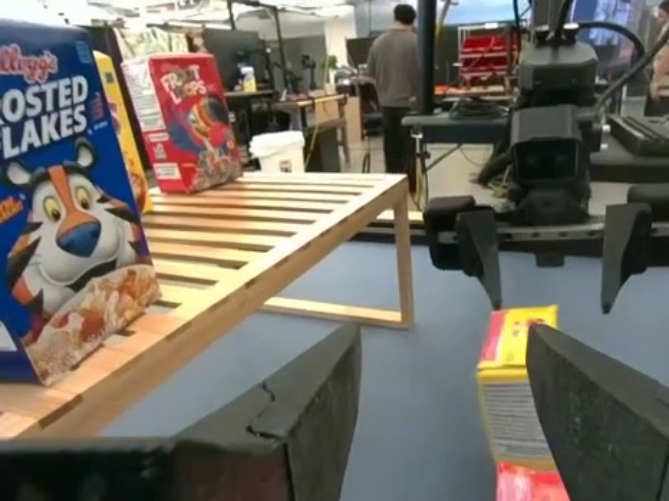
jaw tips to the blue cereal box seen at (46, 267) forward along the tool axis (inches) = 2.2
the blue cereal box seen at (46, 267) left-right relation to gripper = left
